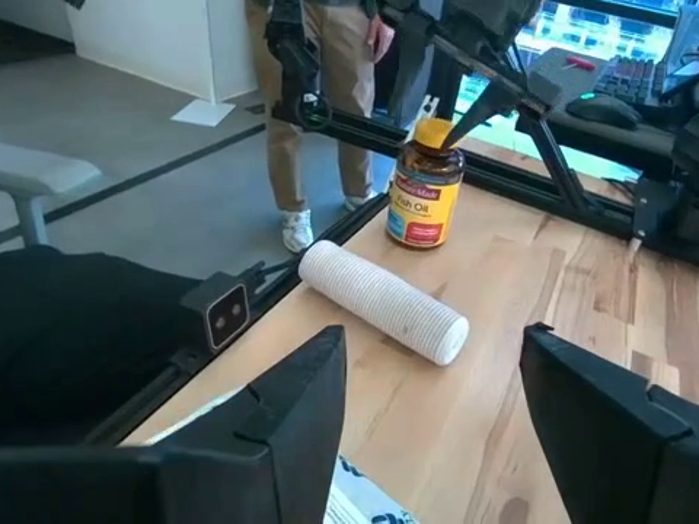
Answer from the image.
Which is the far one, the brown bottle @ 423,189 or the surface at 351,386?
brown bottle @ 423,189

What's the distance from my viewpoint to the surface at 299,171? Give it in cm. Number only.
181.1

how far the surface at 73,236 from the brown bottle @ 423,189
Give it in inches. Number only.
69.1

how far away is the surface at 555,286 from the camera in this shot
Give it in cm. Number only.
50.5

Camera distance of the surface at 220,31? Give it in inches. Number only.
113.5

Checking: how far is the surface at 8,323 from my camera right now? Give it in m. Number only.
0.620

